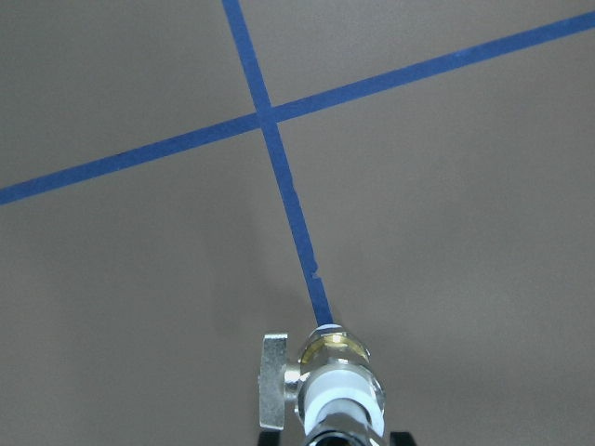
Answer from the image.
Operator: From this vantage point, how far off is pixel (301, 339)?
A) 178 mm
B) 78 mm
C) 268 mm
D) 118 mm
Robot: C) 268 mm
Operator: How far into the scene is pixel (75, 421), counting from the camera?
A) 90 mm
B) 52 mm
C) 272 mm
D) 157 mm
Robot: C) 272 mm
Operator: How far off is pixel (268, 275) from whoever took this picture?
A) 74 mm
B) 509 mm
C) 141 mm
D) 268 mm
Robot: D) 268 mm
Operator: Give me the depth of pixel (231, 162).
A) 266 mm
B) 126 mm
Robot: A) 266 mm
Operator: how far away is pixel (383, 41) from the camera in this shot
A) 123 mm
B) 263 mm
C) 27 mm
D) 57 mm
Robot: B) 263 mm
